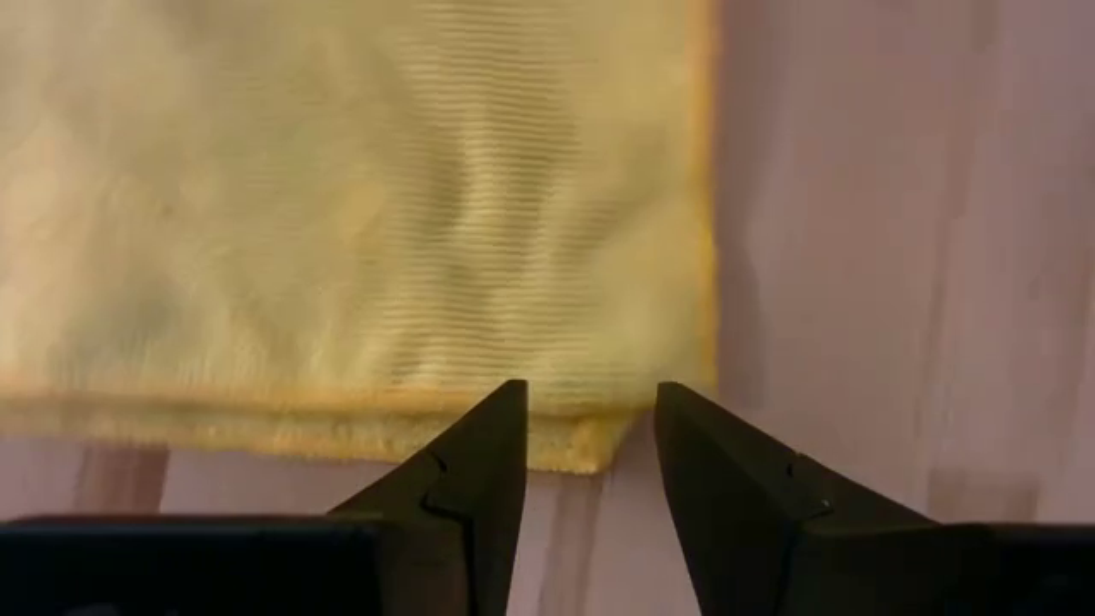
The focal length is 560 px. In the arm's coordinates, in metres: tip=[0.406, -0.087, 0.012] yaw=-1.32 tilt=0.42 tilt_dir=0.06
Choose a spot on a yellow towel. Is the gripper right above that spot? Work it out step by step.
Yellow towel: pixel (355, 214)
Where the gripper would land: (594, 404)
Offset right in the picture: about -0.052 m
Offset up in the picture: about 0.041 m
Picture right, in the arm's axes = (cos(yaw), sin(yaw)) = (cos(-1.32), sin(-1.32)) = (0.248, -0.969)
Picture up, in the arm's axes = (-sin(yaw), cos(yaw)) = (0.969, 0.248)
Move = offset right * picture right + offset up * picture up = -0.052 * (0.248, -0.969) + 0.041 * (0.969, 0.248) = (0.027, 0.061) m
Goal = tip + move = (0.406, -0.087) + (0.027, 0.061) = (0.433, -0.026) m
Distance to move = sqrt(0.027^2 + 0.061^2) = 0.067 m
Lined up (within 0.02 m)? 0.067 >= 0.02, so no
